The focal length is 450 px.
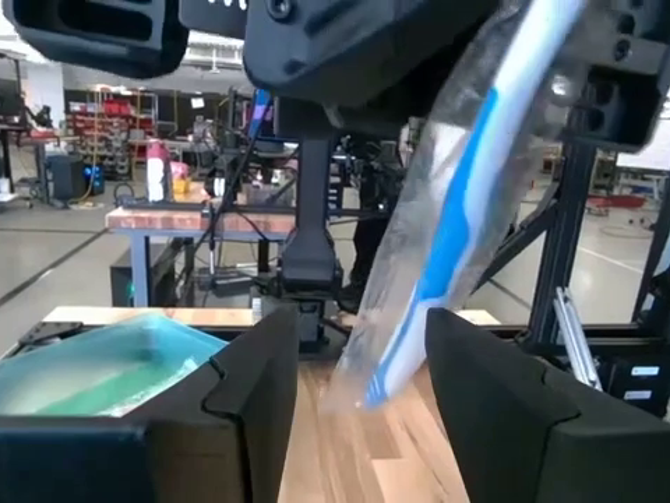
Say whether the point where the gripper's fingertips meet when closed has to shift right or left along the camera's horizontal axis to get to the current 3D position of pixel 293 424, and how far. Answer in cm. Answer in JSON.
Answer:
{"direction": "left", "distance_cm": 5.3}

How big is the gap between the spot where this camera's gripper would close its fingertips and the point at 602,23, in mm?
123

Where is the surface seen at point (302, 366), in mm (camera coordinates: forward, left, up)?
(621, 45, -159)

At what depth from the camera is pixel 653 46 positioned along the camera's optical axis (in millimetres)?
138

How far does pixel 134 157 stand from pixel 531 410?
596.0 cm

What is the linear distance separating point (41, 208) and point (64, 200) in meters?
0.283

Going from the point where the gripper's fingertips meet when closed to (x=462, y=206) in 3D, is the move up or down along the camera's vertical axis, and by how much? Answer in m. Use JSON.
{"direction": "up", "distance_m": 0.029}

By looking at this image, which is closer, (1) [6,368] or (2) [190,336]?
(1) [6,368]

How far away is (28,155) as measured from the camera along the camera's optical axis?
214.47 inches

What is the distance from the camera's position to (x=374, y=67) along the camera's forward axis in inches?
3.60

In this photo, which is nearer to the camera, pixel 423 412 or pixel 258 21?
pixel 258 21

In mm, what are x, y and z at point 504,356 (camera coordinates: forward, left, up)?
(79, -29, -18)

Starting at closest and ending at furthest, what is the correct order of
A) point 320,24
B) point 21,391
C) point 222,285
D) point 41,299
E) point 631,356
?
point 320,24
point 21,391
point 631,356
point 222,285
point 41,299

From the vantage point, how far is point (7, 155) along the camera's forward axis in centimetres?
514.9

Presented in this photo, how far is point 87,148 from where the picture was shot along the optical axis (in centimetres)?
527.4

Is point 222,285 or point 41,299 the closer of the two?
point 222,285

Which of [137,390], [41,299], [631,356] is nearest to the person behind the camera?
[137,390]

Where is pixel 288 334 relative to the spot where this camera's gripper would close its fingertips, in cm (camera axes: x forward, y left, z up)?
(-2.1, 1.6, 0.4)

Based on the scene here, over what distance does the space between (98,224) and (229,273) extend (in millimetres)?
3126

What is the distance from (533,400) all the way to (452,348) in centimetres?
2.5

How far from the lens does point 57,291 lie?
10.371ft

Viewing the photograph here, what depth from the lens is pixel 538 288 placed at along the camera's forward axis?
2.240 ft

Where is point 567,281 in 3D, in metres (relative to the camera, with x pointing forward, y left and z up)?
(0.666, -0.339, -0.044)

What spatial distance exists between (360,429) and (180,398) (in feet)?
1.541

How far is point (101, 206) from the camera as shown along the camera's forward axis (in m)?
5.623

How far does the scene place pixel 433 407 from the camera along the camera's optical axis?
548 mm

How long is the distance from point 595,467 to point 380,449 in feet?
1.489
